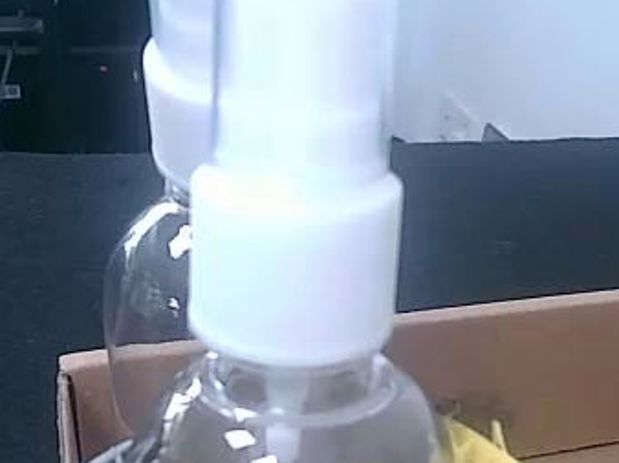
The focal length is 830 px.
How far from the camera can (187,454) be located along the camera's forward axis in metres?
0.09

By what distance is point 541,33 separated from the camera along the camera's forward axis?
3.997ft

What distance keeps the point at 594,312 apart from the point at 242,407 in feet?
0.45

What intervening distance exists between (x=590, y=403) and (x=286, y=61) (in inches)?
6.74

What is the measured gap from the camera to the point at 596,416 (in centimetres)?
22.2

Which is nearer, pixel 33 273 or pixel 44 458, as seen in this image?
pixel 44 458

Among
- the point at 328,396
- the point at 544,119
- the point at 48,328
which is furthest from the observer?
the point at 544,119

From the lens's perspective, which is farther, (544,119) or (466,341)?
(544,119)

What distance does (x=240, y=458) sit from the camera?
90 mm

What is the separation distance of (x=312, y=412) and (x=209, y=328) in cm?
1.5

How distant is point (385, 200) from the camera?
85 millimetres

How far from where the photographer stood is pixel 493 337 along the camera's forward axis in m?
0.20

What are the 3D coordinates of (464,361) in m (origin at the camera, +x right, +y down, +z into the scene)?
(0.037, 0.031, 0.199)

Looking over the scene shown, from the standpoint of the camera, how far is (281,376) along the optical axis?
0.09 metres

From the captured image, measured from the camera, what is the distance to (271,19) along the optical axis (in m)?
0.08

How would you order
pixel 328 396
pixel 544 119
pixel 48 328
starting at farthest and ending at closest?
pixel 544 119 → pixel 48 328 → pixel 328 396

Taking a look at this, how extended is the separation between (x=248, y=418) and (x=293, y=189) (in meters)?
0.03

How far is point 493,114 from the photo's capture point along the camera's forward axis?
53.09 inches

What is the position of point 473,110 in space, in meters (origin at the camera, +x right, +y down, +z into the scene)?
(0.268, -0.197, 1.402)

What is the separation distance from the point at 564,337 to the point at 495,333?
20 mm

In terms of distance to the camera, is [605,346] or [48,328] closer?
[605,346]

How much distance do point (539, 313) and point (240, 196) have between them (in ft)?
0.44

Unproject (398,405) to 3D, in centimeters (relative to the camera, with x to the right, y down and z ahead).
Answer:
(1.0, 2.0, 9.6)
